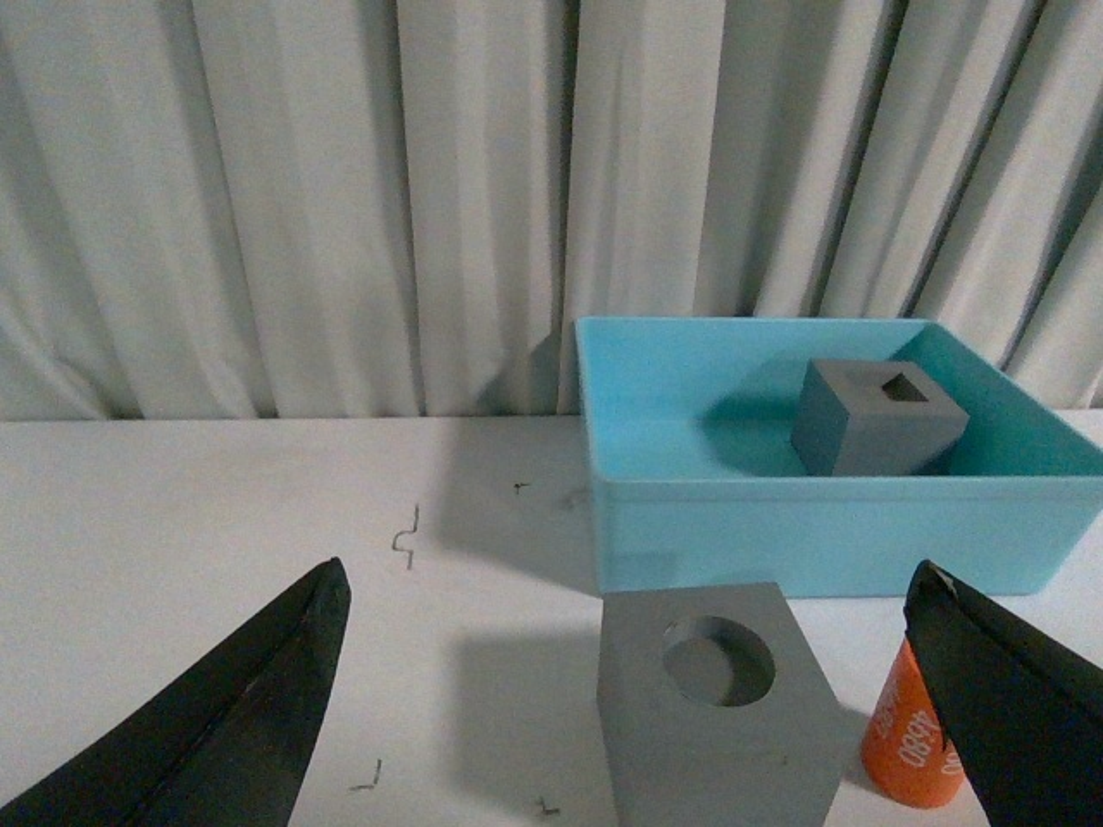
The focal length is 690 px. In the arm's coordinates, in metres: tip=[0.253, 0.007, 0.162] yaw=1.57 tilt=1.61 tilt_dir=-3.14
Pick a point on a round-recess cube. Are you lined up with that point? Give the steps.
Round-recess cube: at (717, 707)
Spot straight below the gripper: below the image
Error right in the image ~ 0.067 m
Error up in the image ~ 0.117 m
Image right, in the arm's axes = (cos(yaw), sin(yaw)) = (cos(1.57), sin(1.57)) = (0.001, 1.000)
Image up, in the arm's axes = (-sin(yaw), cos(yaw)) = (-1.000, 0.001)
Move = error right * image right + error up * image up = 0.067 * (0.001, 1.000) + 0.117 * (-1.000, 0.001) = (-0.117, 0.067) m
New position = tip + move = (0.253, 0.007) + (-0.117, 0.067) = (0.136, 0.074) m
Length of the move = sqrt((-0.117)**2 + 0.067**2) = 0.135 m
Lined up (within 0.02 m)? 0.135 >= 0.02, so no
